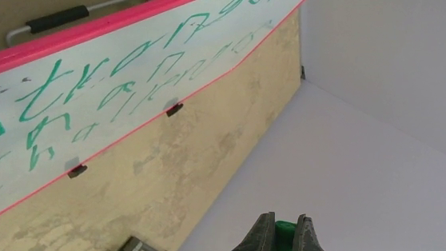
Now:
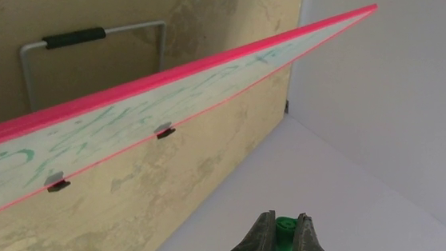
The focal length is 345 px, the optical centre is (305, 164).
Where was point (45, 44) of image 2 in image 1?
[28, 28]
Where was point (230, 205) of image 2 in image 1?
[258, 178]
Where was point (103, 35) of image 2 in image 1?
[86, 13]
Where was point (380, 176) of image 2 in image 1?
[408, 130]
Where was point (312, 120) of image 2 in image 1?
[330, 82]
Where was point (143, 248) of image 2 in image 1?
[180, 227]
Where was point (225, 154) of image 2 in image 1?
[245, 128]
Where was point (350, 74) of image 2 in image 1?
[360, 25]
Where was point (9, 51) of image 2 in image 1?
out of view
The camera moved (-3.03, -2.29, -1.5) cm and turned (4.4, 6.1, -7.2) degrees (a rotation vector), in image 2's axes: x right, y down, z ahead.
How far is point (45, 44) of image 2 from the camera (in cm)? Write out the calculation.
Same point in image 1: (28, 28)
Lens distortion: small
Corrected for the turn = (28, 28) rotated by (-4.4, -6.1, 7.2) degrees = (-8, 9)
Shift in x = -8 − 45 = -53 px
Pixels from centre = -8 − 305 = -313 px
Depth = (focal length × move right − pixels from centre × move ahead) / shift = (345 × (-3.03) − (-313) × (-1.5)) / (-53) = (-1045.35 − 469.5) / (-53) = -1514.85 / (-53) = 28.6 cm
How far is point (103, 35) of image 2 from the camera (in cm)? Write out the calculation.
Same point in image 1: (86, 13)
Lens distortion: small
Corrected for the turn = (86, 13) rotated by (-4.4, -6.1, 7.2) degrees = (60, 5)
Shift in x = 60 − 103 = -43 px
Pixels from centre = 60 − 305 = -245 px
Depth = (focal length × move right − pixels from centre × move ahead) / shift = (345 × (-3.03) − (-245) × (-1.5)) / (-43) = (-1045.35 − 367.5) / (-43) = -1412.85 / (-43) = 32.9 cm
